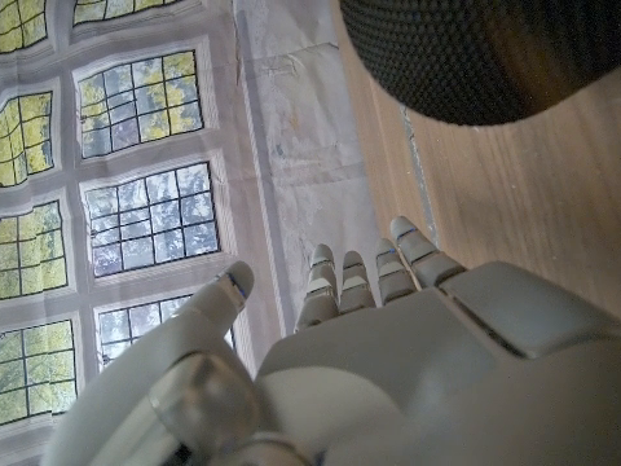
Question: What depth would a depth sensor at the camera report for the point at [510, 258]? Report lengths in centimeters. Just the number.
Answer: 16.7

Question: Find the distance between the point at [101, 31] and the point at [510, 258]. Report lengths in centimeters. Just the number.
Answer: 87.1

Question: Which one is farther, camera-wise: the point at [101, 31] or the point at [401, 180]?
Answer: point at [101, 31]

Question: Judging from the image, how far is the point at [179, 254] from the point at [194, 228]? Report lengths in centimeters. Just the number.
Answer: 5.7

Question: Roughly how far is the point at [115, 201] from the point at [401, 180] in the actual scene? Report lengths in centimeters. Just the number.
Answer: 57.8

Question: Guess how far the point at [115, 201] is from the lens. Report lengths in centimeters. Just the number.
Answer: 60.4

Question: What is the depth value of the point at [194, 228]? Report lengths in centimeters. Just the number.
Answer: 57.4

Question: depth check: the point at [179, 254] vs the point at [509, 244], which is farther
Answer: point at [179, 254]

